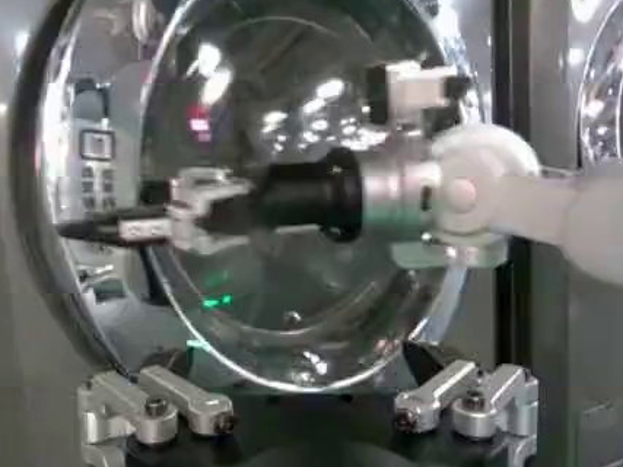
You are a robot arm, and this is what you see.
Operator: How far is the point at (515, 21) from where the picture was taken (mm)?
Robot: 684
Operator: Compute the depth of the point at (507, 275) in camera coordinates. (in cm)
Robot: 71.8
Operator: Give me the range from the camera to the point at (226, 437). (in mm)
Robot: 153
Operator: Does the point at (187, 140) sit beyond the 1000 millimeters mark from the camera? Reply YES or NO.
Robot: NO
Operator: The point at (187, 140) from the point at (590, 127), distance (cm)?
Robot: 60.3
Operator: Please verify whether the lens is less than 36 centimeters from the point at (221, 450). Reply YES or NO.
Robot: YES
